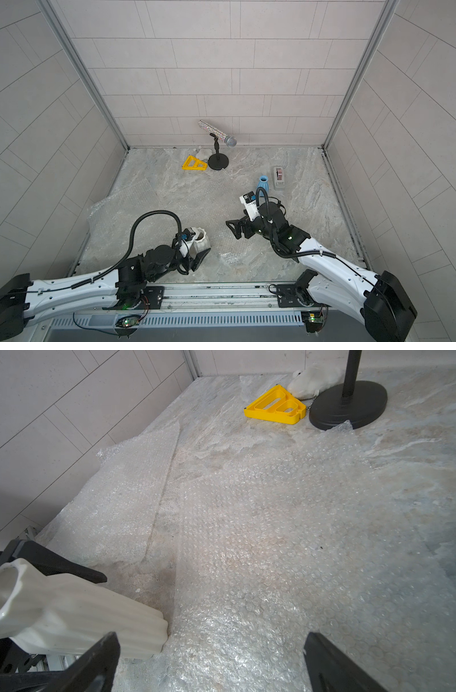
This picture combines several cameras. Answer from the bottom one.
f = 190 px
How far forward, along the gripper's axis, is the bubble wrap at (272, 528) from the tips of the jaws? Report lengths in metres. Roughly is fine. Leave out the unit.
0.19
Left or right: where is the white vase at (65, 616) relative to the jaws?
left
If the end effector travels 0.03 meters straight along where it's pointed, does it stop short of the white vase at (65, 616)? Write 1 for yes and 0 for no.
1
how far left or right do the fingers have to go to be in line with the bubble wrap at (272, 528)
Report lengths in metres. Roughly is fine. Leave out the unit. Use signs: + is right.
0.09
